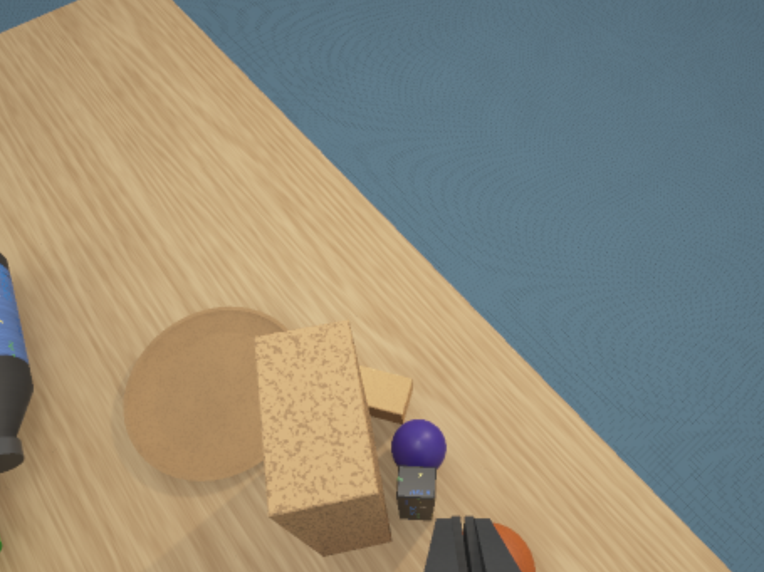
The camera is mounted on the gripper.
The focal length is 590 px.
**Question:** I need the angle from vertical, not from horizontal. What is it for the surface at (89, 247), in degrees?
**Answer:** About 90°

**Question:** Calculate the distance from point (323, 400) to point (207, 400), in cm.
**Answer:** About 21.8 cm

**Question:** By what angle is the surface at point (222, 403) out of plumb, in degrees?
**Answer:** About 90°

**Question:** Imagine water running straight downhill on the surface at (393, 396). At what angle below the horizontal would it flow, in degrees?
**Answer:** About 0°

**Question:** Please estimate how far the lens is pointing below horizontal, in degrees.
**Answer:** About 60°

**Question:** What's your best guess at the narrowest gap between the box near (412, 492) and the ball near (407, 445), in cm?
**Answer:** About 0.8 cm

